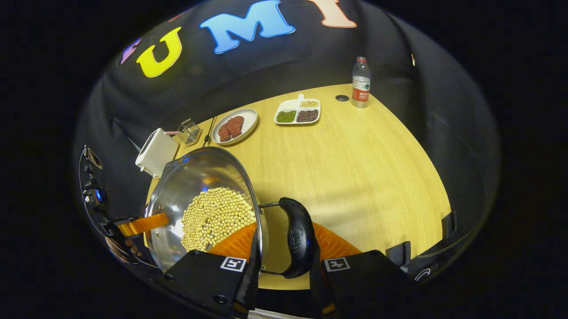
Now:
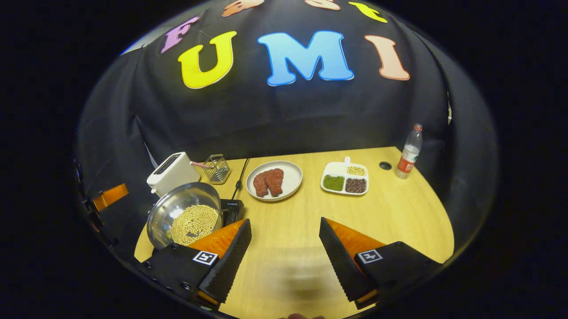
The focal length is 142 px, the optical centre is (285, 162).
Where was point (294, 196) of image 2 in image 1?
[251, 135]
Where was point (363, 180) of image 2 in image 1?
[315, 111]
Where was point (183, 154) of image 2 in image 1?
[158, 130]
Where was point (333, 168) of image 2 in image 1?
[287, 105]
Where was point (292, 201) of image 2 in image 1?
[250, 139]
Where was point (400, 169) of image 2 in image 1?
[355, 98]
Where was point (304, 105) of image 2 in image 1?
[251, 59]
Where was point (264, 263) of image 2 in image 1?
hidden
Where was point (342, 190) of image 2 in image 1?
[294, 121]
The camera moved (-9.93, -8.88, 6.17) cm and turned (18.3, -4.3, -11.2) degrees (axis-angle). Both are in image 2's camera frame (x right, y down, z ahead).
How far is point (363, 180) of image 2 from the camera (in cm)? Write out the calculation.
In image 1: (315, 111)
Lens distortion: too large to triangulate
Depth by eye ≈ 41.1 cm
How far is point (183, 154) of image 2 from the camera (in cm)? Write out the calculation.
In image 1: (158, 130)
Lens distortion: too large to triangulate
Depth by eye ≈ 49.4 cm
